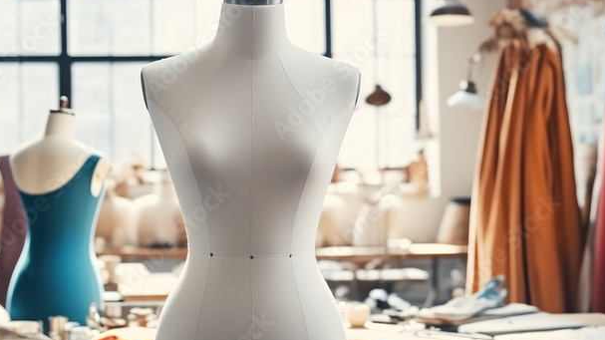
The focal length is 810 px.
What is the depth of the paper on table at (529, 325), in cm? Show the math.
Endpoints: (458, 330), (580, 320)
Physical size ≈ 36.5 cm
Apparent size = sqrt((580 - 458)^2 + (330 - 320)^2) = 122 px
Distance from the camera = focal length * physical size / apparent size = 810 * 36.5 / 122 = 242.3 cm
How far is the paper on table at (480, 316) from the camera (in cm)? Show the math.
Endpoints: (424, 322), (535, 306)
Physical size ≈ 34.6 cm
Apparent size = sqrt((535 - 424)^2 + (322 - 306)^2) = 112 px
Distance from the camera = focal length * physical size / apparent size = 810 * 34.6 / 112 = 250.2 cm
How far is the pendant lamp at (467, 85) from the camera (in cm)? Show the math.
Endpoints: (475, 53), (475, 109)
Physical size ≈ 30.9 cm
Apparent size = 109 - 53 = 56 px
Distance from the camera = focal length * physical size / apparent size = 810 * 30.9 / 56 = 446.9 cm
